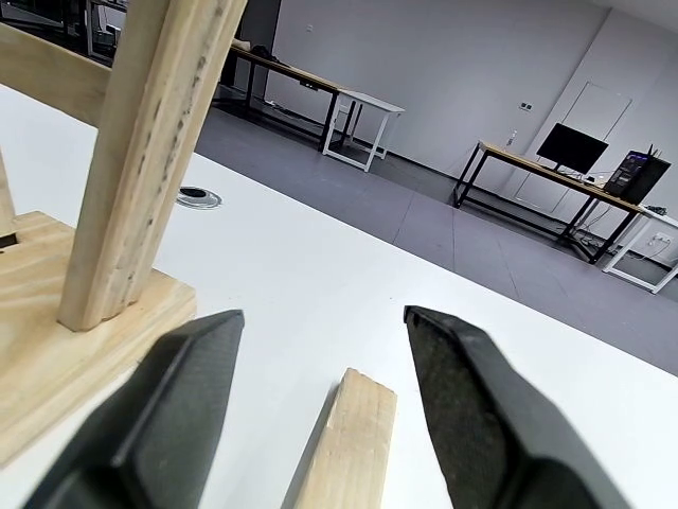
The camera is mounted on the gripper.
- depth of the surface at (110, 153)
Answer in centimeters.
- Roughly 13.1cm.
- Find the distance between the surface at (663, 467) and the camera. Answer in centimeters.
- Roughly 24.7cm.
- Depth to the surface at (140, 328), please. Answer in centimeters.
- Roughly 18.6cm.
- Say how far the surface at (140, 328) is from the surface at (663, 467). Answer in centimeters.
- Roughly 39.9cm.
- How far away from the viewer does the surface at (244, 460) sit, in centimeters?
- Roughly 16.6cm.
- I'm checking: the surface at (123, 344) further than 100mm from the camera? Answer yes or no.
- Yes.
